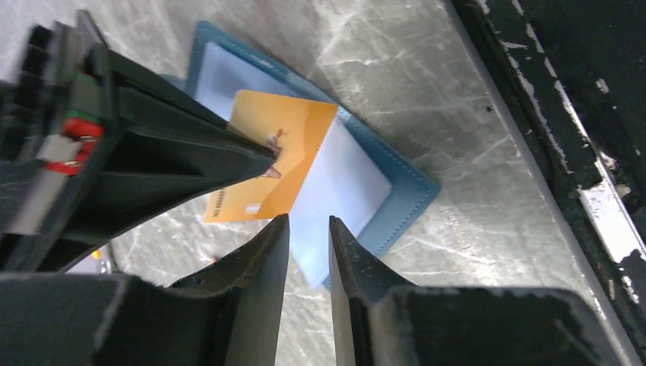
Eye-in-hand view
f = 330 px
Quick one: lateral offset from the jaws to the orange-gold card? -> left by 1.2 cm
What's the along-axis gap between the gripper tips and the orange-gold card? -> 4.7 cm
